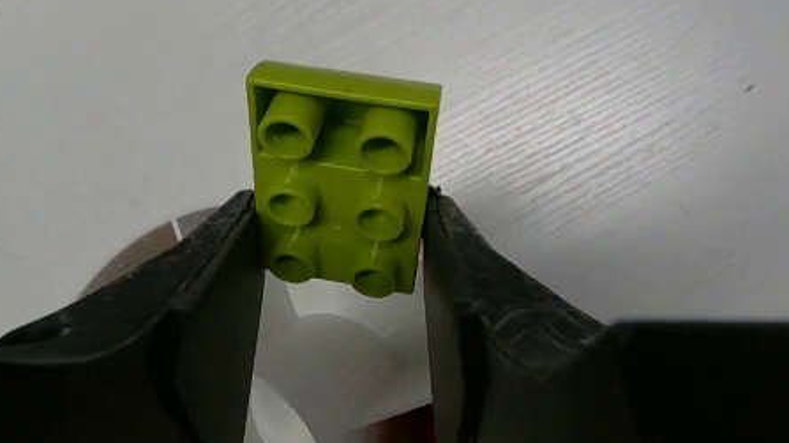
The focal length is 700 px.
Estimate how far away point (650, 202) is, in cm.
26.5
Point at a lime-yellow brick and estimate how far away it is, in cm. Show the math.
Location: (345, 165)
Edge pixels: (254, 170), (425, 193)
Size in pixels = sqrt((425 - 254)^2 + (193 - 170)^2) = 173 px
True size ≈ 3.2 cm
Distance from the camera = focal length * true size / size in pixels = 700 * 3.2 / 173 = 12.9 cm
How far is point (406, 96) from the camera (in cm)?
11.8
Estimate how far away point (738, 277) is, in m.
0.25
